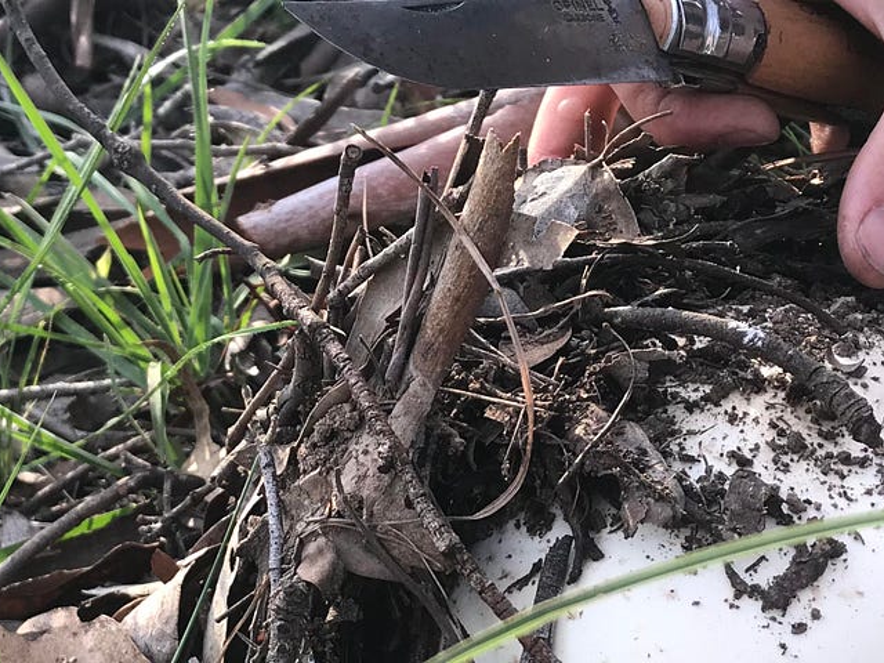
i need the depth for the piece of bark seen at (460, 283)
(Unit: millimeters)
299

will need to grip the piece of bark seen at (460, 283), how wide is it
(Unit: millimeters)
10

